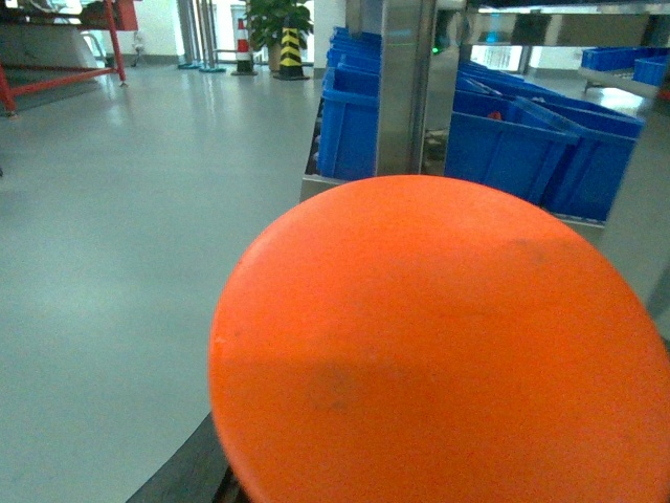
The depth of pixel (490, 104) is 41in.
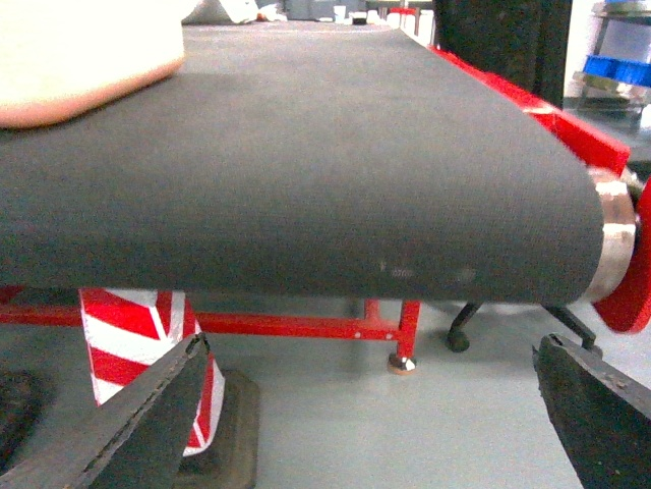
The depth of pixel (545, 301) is 10in.
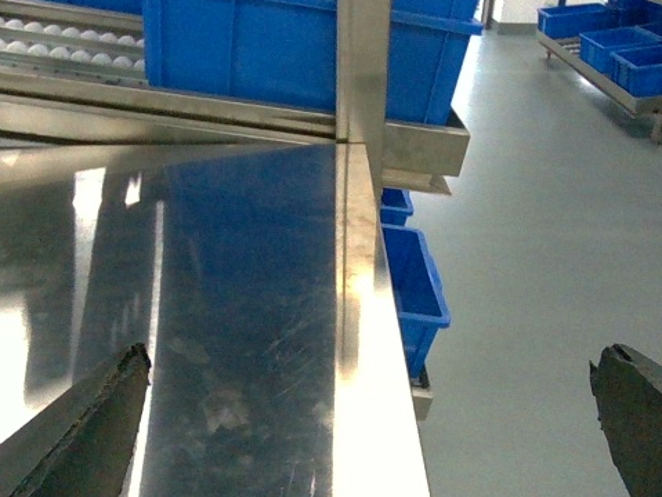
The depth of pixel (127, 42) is 42in.
